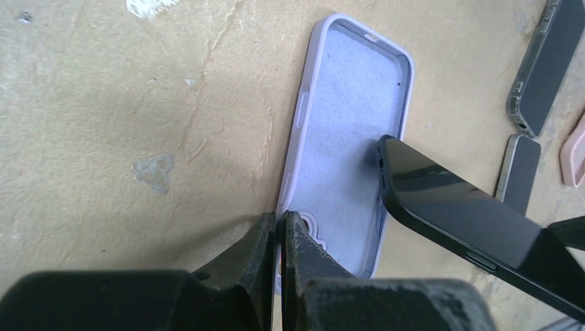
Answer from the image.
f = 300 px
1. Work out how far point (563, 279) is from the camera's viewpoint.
Estimated at 0.144 m.
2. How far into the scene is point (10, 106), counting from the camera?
Estimated at 0.099 m.
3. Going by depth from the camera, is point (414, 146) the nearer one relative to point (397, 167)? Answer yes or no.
No
